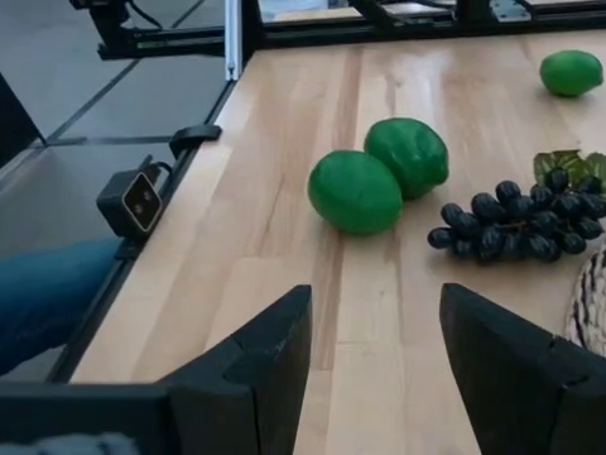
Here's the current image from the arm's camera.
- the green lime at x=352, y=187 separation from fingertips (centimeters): 21.6
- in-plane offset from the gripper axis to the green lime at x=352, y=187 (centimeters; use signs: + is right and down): [0.2, 2.5]
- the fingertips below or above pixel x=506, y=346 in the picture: above
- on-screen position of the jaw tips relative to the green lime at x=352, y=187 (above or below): below
